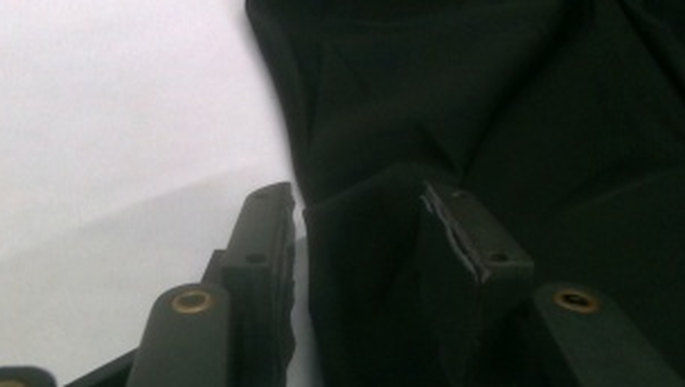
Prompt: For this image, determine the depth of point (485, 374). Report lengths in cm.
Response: 7.3

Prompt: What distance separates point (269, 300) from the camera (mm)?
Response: 70

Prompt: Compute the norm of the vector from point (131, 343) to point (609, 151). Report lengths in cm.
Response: 16.7

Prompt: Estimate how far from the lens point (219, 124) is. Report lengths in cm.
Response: 12.7

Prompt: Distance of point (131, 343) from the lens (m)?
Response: 0.097

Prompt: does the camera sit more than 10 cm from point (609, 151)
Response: Yep

